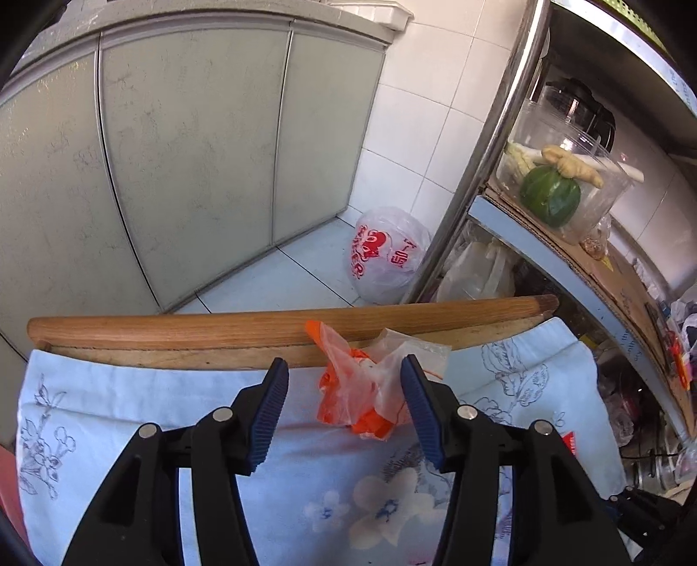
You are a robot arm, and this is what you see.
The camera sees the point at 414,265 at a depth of 29.8 inches.
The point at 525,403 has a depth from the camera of 6.2 inches.
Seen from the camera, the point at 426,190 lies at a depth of 31.7 inches.
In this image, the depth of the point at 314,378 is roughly 5.8 inches.
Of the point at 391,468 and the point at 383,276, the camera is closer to the point at 391,468.
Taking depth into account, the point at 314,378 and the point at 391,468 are 2.7 inches apart.
